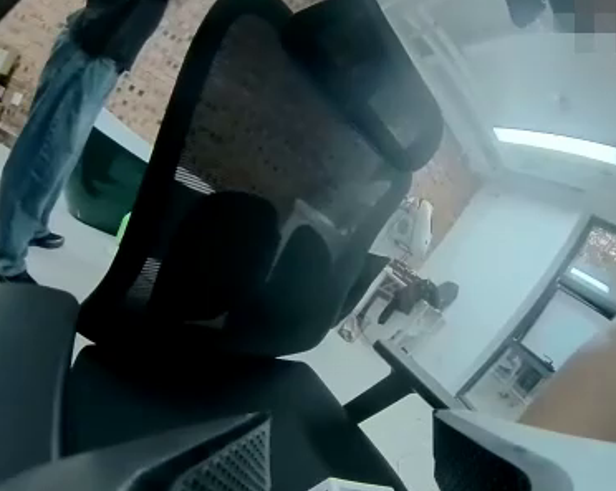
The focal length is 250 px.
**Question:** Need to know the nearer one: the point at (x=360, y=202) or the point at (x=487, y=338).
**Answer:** The point at (x=360, y=202)

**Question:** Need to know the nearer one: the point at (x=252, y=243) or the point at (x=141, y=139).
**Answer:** The point at (x=252, y=243)

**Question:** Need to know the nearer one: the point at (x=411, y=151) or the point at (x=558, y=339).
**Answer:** The point at (x=411, y=151)

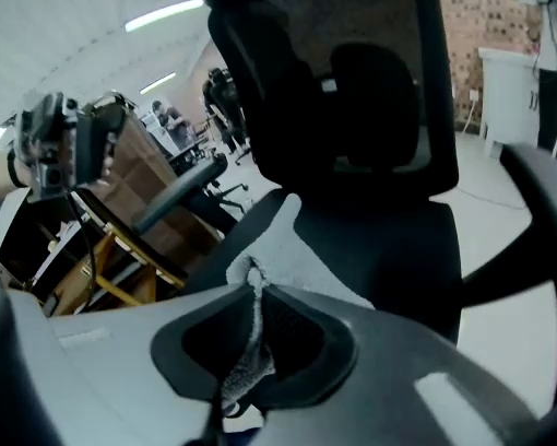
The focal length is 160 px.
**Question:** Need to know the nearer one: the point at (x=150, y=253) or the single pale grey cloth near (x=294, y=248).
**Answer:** The single pale grey cloth near (x=294, y=248)

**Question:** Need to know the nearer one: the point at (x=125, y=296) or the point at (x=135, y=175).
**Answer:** The point at (x=125, y=296)

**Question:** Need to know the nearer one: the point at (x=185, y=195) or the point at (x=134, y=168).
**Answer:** The point at (x=185, y=195)

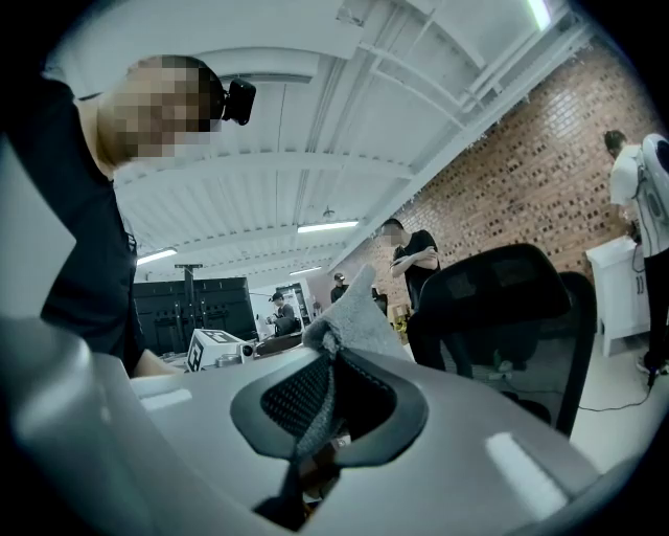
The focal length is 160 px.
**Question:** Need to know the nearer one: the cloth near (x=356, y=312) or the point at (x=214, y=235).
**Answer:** The cloth near (x=356, y=312)

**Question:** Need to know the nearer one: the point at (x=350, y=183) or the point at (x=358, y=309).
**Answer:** The point at (x=358, y=309)

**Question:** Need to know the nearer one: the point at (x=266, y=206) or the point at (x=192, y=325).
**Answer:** The point at (x=192, y=325)

